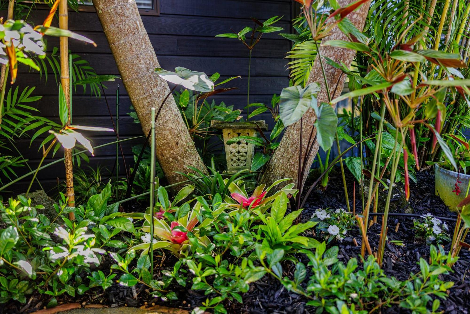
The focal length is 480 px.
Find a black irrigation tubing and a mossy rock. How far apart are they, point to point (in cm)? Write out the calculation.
Black irrigation tubing: pixel (410, 215), depth ≈ 264.5 cm
Mossy rock: pixel (394, 200), depth ≈ 309.6 cm
Gap in the image plane ≈ 7.5 cm
Depth gap = 309.6 - 264.5 = 45.1 cm
Total distance = sqrt(gap in the image plane^2 + depth gap^2) = sqrt(7.5^2 + 45.1^2) = 45.7 cm
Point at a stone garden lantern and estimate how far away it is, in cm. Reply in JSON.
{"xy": [241, 146], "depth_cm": 335.3}
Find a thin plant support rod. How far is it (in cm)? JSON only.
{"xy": [152, 189], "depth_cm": 203.1}
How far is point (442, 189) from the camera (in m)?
3.156
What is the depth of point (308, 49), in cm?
357.1
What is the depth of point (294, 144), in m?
2.908
